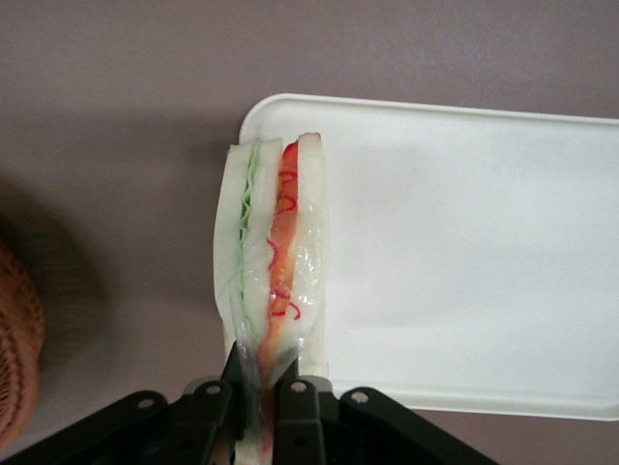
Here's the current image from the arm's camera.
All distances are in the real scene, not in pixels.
distance the point at (x=68, y=449) and the point at (x=494, y=293)
31.3cm
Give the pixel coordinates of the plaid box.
This photo doesn't show any plaid box.
Estimate the distance between the camera and the sandwich.
14.7cm
Please report the distance between the lens and the point at (x=136, y=276).
32.0cm
